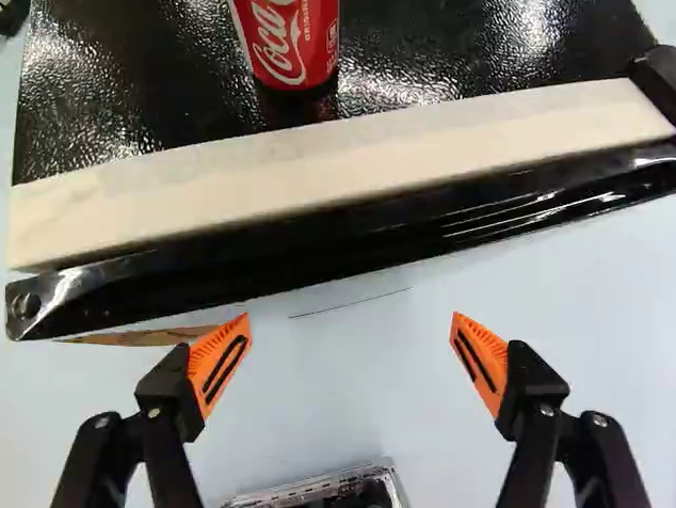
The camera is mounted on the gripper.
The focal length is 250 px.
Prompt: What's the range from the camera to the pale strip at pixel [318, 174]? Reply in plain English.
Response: The pale strip at pixel [318, 174] sits 15.0 centimetres from the camera.

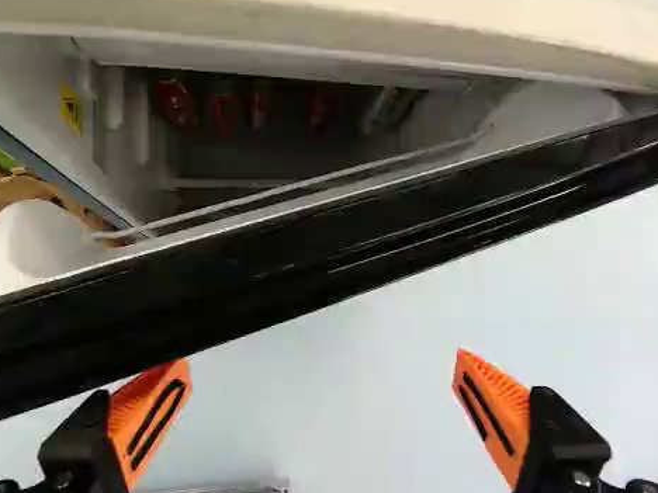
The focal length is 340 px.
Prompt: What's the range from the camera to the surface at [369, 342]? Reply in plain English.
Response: The surface at [369, 342] sits 93.5 centimetres from the camera.

